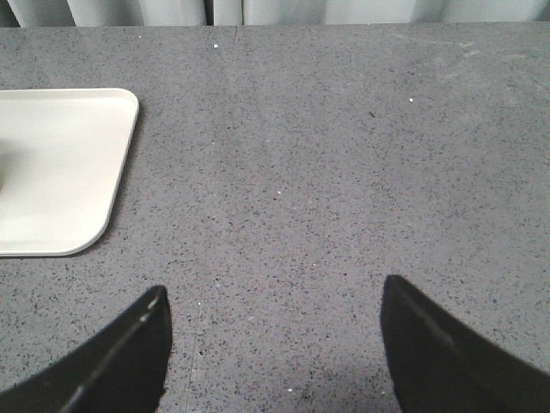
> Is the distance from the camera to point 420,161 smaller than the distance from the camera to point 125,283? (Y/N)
N
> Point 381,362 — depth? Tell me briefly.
31 centimeters, roughly.
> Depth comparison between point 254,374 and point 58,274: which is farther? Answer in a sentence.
I'd go with point 58,274.
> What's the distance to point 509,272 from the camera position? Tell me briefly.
36 centimeters from the camera.
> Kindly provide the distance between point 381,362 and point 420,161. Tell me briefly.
About 21 centimeters, straight-line.
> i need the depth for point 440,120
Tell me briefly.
47 centimeters from the camera.
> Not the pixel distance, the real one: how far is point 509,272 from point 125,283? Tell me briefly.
32 centimeters
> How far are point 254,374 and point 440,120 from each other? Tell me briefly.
Close to 33 centimeters.
